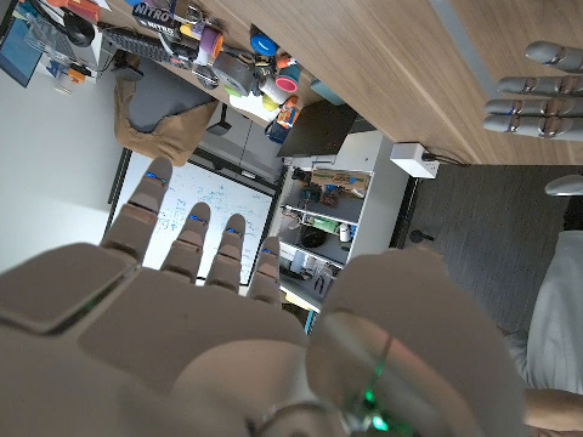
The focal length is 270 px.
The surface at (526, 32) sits 37 cm from the camera.
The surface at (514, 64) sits 42 cm from the camera.
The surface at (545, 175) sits 162 cm from the camera.
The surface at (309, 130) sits 90 cm from the camera.
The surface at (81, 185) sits 169 cm from the camera.
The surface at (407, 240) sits 205 cm from the camera.
